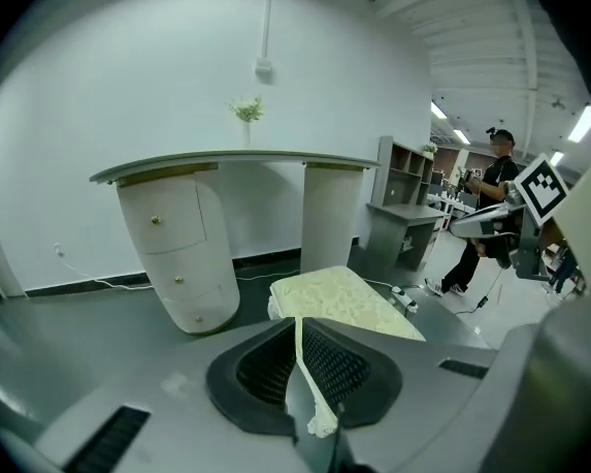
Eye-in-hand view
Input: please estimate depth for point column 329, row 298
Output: The depth is 34.3 cm.
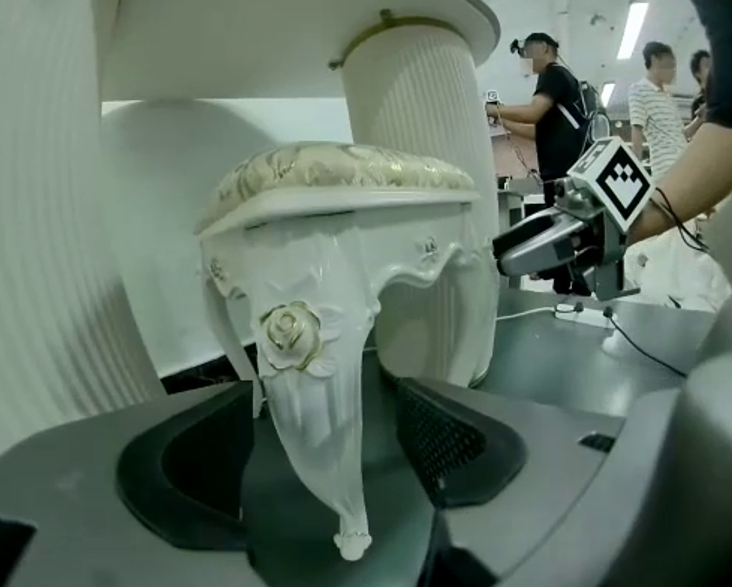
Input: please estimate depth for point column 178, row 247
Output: The depth is 41.4 cm.
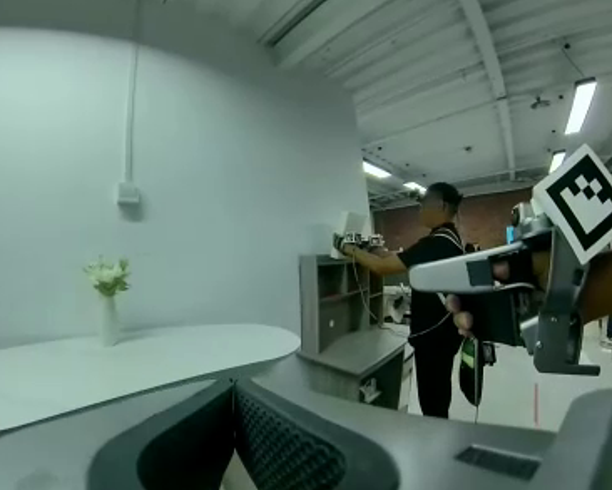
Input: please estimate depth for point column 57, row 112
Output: The depth is 60.4 cm.
